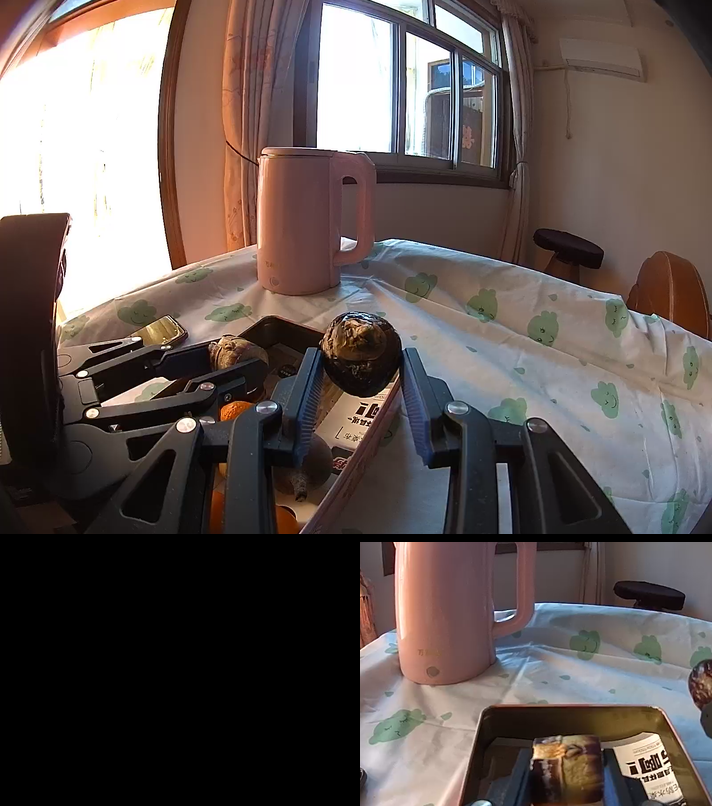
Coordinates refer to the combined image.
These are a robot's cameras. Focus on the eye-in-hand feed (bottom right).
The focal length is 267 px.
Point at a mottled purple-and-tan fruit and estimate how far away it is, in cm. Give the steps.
Position in the image: (567, 775)
Edges: (532, 771), (602, 769)
Apparent span = sqrt((602 - 532)^2 + (771 - 769)^2) = 70 px
Real span ≈ 2.8 cm
Distance from the camera = focal length * real span / apparent span = 267 * 2.8 / 70 = 10.7 cm
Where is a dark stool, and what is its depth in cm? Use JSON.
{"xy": [649, 595], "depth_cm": 186.3}
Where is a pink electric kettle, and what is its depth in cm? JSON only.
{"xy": [456, 595], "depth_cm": 27.5}
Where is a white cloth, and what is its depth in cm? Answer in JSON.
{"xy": [617, 670], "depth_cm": 35.0}
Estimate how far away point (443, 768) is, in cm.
20.0
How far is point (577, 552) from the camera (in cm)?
204.9
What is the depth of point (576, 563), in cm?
208.2
